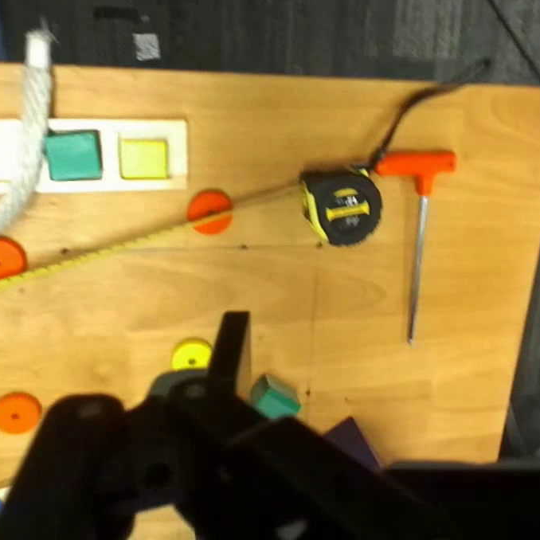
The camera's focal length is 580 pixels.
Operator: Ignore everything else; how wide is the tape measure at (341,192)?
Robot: 65 millimetres
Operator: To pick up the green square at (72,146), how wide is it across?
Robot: 37 millimetres
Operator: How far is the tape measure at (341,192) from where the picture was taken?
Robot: 471 millimetres
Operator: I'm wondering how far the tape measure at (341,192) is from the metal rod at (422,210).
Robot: 94 millimetres
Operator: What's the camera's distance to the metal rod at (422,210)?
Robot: 524 millimetres
